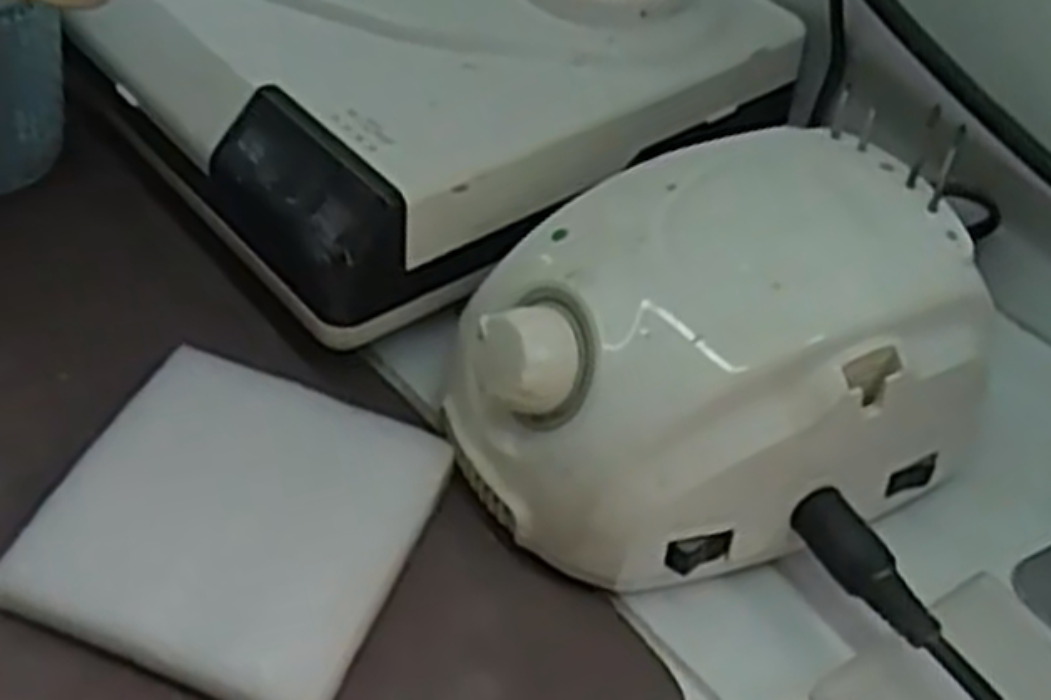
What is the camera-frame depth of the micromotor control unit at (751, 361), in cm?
35.7
